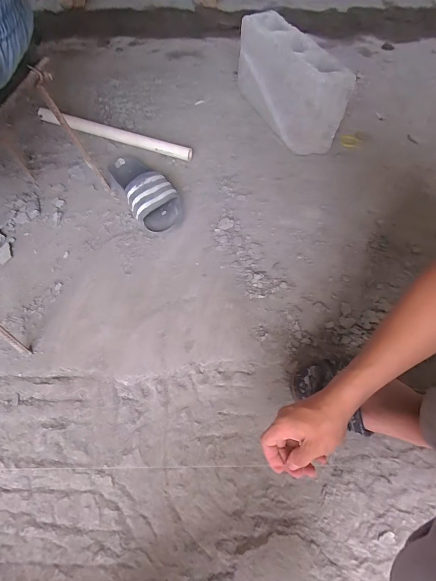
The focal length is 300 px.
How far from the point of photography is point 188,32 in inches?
41.28

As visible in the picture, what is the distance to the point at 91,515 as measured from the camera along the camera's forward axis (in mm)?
422

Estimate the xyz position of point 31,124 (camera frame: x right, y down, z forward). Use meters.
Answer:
(-0.523, -0.465, 0.838)

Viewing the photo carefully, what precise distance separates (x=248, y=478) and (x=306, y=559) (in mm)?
117

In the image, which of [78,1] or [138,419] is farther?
[78,1]

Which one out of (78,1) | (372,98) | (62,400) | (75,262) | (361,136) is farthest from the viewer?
(78,1)

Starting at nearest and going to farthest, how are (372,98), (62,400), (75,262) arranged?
(62,400), (75,262), (372,98)

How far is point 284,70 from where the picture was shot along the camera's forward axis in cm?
74.6

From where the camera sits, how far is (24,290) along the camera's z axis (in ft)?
1.923

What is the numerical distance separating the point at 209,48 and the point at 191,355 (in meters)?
1.143

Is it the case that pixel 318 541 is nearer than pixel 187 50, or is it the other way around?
pixel 318 541

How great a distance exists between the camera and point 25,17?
1.283ft

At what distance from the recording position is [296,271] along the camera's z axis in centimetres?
63.7

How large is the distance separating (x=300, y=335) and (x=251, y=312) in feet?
0.330

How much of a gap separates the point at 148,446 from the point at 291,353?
0.286m

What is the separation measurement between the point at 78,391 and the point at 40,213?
1.390ft

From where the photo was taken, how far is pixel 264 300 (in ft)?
1.961

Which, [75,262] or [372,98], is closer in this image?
[75,262]

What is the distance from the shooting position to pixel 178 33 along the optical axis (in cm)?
106.1

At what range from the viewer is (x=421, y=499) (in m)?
0.444

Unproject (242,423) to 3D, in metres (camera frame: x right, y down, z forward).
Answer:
(0.040, 0.218, 0.491)

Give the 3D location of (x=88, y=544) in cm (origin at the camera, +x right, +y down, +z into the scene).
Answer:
(-17.6, 34.5, 40.7)

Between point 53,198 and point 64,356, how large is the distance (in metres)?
0.398
